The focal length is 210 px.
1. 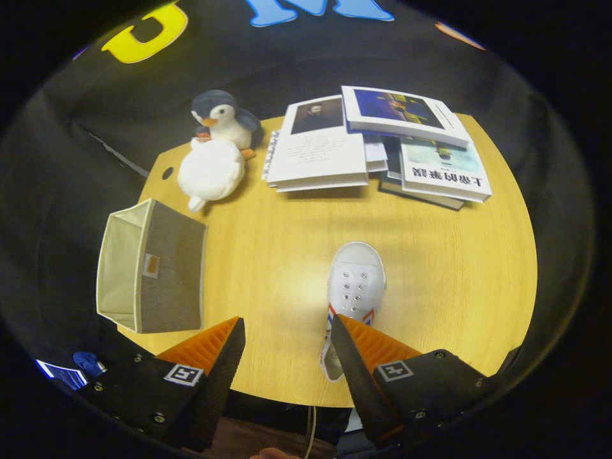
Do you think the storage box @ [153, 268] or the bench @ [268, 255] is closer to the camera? The storage box
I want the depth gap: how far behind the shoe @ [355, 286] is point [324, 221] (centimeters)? Around 11.1 cm
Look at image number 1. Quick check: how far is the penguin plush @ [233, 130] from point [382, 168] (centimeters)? Around 34.5 cm
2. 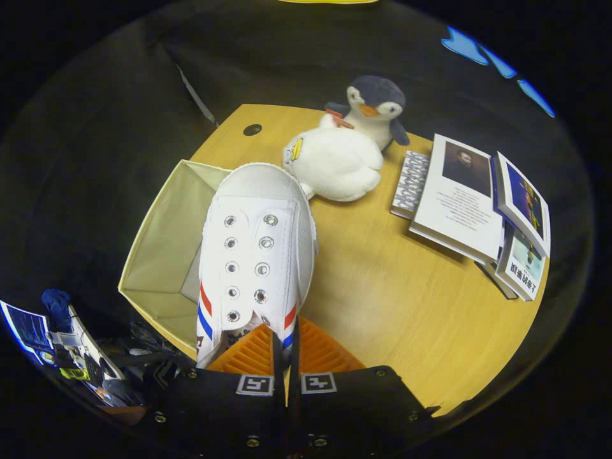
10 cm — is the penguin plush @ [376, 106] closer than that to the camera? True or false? False
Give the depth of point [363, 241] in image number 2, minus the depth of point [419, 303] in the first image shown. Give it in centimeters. 9.5 cm
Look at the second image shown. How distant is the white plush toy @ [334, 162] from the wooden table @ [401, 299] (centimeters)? Around 30.3 cm
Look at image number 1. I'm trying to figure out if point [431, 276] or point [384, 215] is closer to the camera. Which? Point [431, 276]
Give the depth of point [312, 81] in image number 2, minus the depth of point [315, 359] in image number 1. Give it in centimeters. 18.8 cm
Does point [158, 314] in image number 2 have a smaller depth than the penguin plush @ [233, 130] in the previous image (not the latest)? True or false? True
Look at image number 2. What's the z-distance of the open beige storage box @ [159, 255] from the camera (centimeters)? Around 31.3 cm
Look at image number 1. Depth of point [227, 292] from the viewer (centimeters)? Around 38.7 cm
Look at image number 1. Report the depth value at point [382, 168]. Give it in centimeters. Around 34.2 cm
